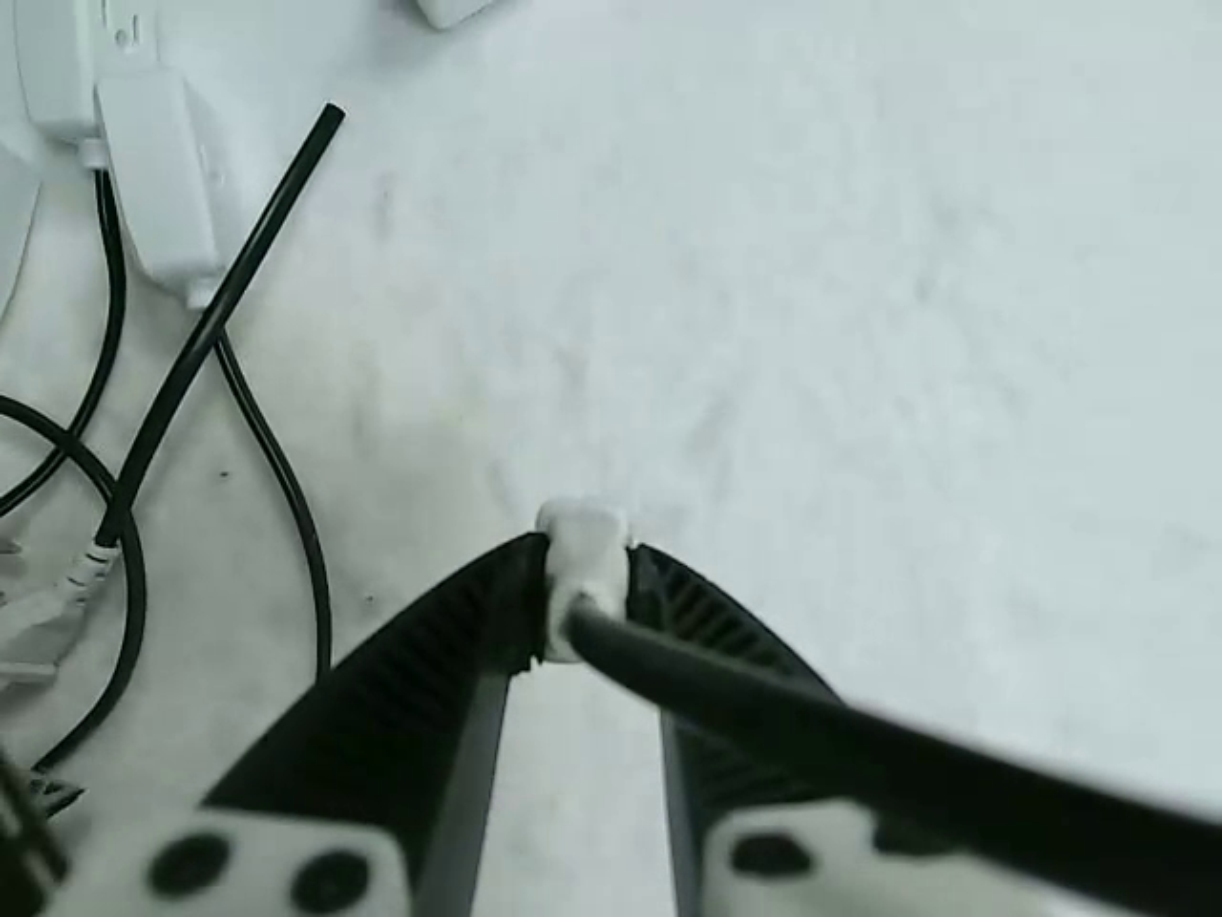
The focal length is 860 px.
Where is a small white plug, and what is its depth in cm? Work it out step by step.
Position in the image: (579, 532)
Edge pixels: (547, 582), (629, 576)
Apparent size = √((629 - 547)² + (582 - 576)²) = 82 px
True size ≈ 1.2 cm
Depth = focal length × true size / apparent size = 860 × 1.2 / 82 = 12.6 cm
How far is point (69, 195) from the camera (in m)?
0.238
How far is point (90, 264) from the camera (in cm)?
23.5
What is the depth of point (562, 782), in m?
0.205
